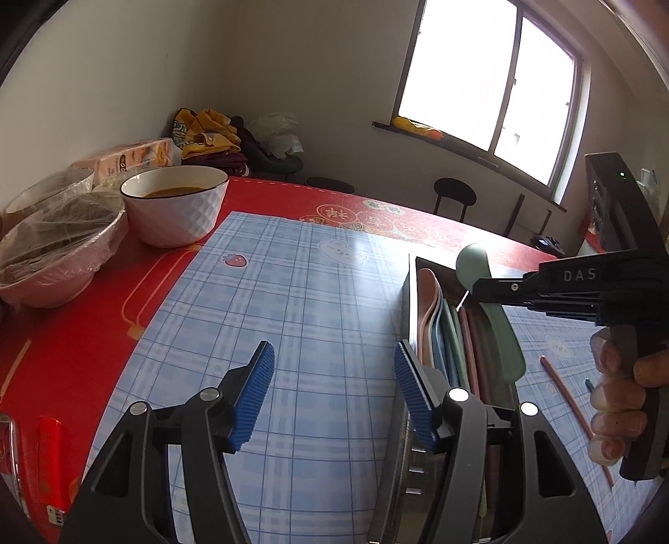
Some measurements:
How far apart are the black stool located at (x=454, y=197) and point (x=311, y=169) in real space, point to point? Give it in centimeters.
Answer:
74.9
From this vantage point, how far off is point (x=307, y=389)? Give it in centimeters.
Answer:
16.9
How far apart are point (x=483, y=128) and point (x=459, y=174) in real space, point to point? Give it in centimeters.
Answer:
40.5
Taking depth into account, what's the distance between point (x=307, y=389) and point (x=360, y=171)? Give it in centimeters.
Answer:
120.8
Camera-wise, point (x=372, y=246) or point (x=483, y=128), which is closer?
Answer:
point (x=372, y=246)
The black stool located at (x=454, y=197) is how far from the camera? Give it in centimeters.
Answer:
119.9
